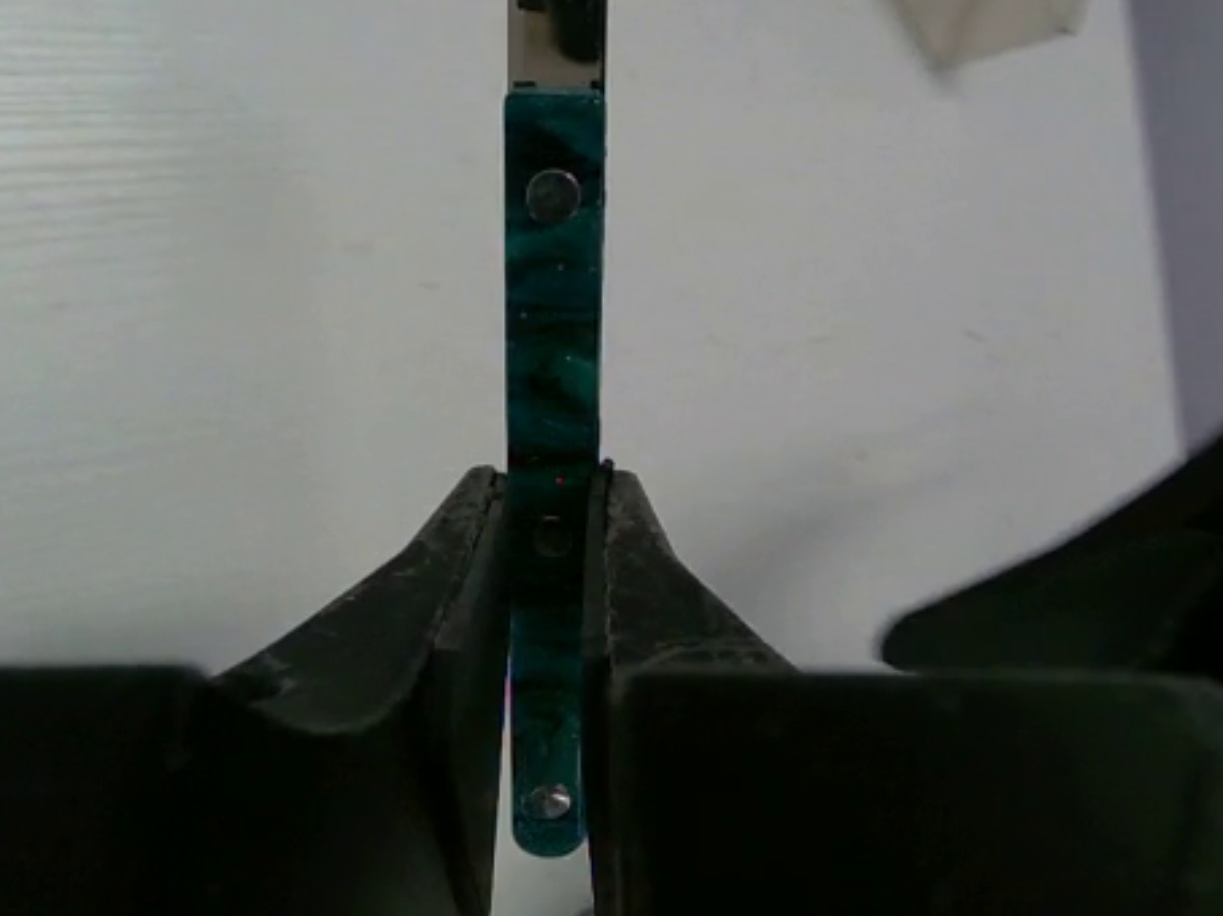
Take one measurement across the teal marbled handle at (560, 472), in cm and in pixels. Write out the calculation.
True span ~ 1.0 cm
Endpoints: (511, 472), (592, 472)
Span in the image = 592 - 511 = 81 px
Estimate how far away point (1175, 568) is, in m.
0.23
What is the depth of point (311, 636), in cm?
8.7
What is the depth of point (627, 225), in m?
0.35
